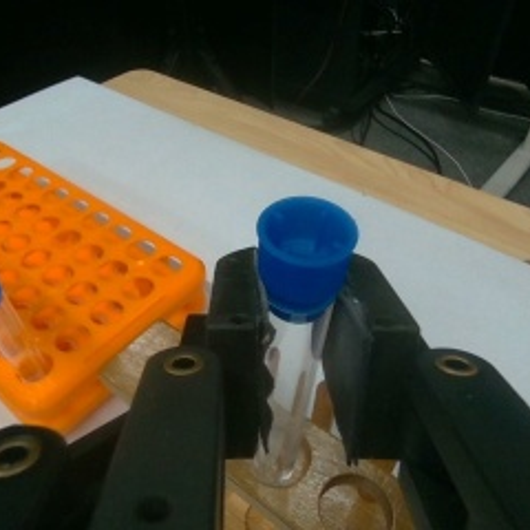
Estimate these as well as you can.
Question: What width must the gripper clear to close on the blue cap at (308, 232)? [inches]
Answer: 0.6 in

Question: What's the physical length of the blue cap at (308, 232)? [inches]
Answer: 0.8 in

